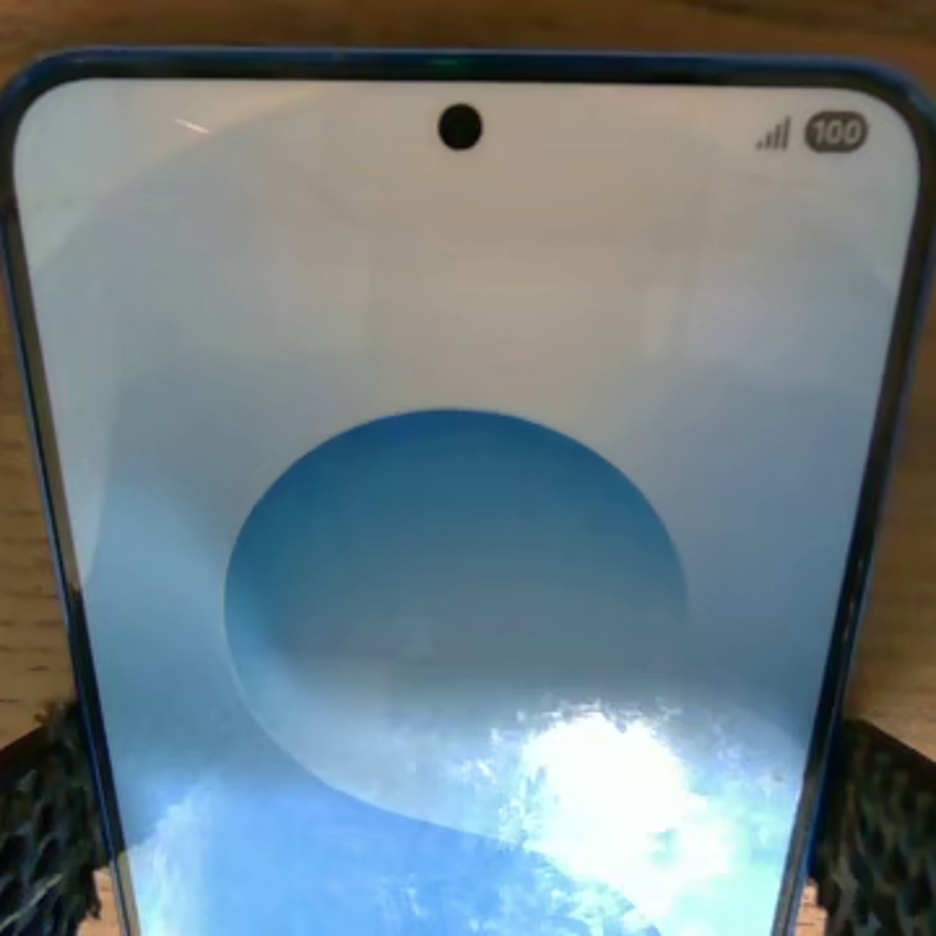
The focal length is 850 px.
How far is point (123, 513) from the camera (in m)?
0.08
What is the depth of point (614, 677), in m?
0.08
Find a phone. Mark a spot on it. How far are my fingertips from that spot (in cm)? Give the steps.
Where the fingertips would meet: pixel (455, 768), depth ≈ 9.5 cm
Phone: pixel (466, 308), depth ≈ 6.9 cm
Ahead = object depth − fingertip depth = 6.9 − 9.5 = -2.6 cm
Right of the fingertips ≈ 0.1 cm
Down from the fingertips ≈ -4.7 cm
Distance = √(ahead² + right² + down²) = √((-2.6)² + 0.1² + (-4.7)²) = 5.4 cm
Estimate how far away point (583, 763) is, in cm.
8.5
